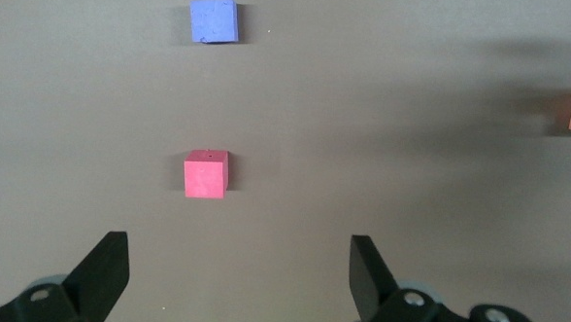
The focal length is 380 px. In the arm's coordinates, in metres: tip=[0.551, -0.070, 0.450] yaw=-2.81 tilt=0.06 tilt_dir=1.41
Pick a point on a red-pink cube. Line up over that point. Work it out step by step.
Red-pink cube: pixel (205, 165)
Going straight down, the gripper lands at: (265, 112)
Error right in the picture: about -0.091 m
Error up in the picture: about -0.072 m
Picture right, in the arm's axes = (cos(yaw), sin(yaw)) = (cos(-2.81), sin(-2.81)) = (-0.946, -0.326)
Picture up, in the arm's axes = (-sin(yaw), cos(yaw)) = (0.326, -0.946)
Move = error right * picture right + error up * picture up = -0.091 * (-0.946, -0.326) + (-0.072) * (0.326, -0.946) = (0.063, 0.098) m
Goal = tip + move = (0.551, -0.070) + (0.063, 0.098) = (0.614, 0.028) m
Length of the move = sqrt(0.063^2 + 0.098^2) = 0.117 m
Lined up before moving (within 0.02 m)? 0.117 >= 0.02, so no
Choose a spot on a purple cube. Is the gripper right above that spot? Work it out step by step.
Purple cube: pixel (214, 17)
Going straight down, the gripper lands at: (265, 112)
Error right in the picture: about -0.069 m
Error up in the picture: about 0.147 m
Picture right, in the arm's axes = (cos(yaw), sin(yaw)) = (cos(-2.81), sin(-2.81)) = (-0.946, -0.326)
Picture up, in the arm's axes = (-sin(yaw), cos(yaw)) = (0.326, -0.946)
Move = error right * picture right + error up * picture up = -0.069 * (-0.946, -0.326) + 0.147 * (0.326, -0.946) = (0.113, -0.117) m
Goal = tip + move = (0.551, -0.070) + (0.113, -0.117) = (0.664, -0.187) m
Length of the move = sqrt(0.113^2 + (-0.117)^2) = 0.163 m
Lined up (within 0.02 m)? 0.163 >= 0.02, so no
